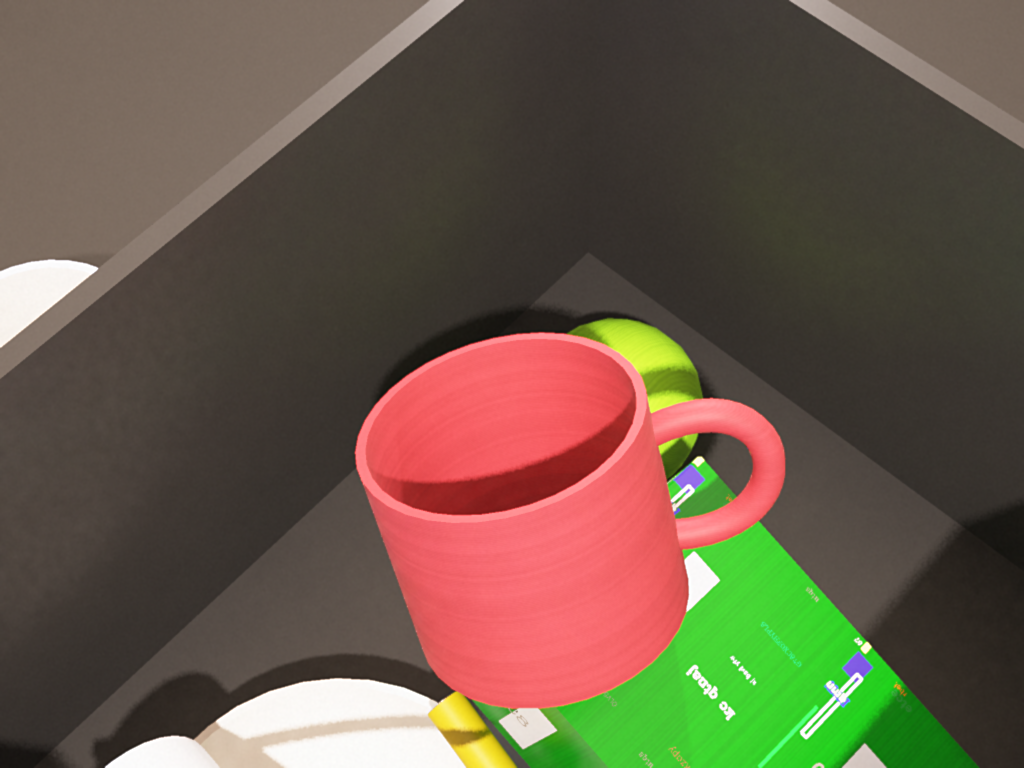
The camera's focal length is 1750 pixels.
<question>How wide must the gripper open to fit around the mug seen at <560, 557>? Answer in meters. Round it.</question>
<answer>0.12m</answer>
<question>distance from camera to the mug seen at <560, 557>? Answer in meters. Round it.</question>
<answer>0.49m</answer>
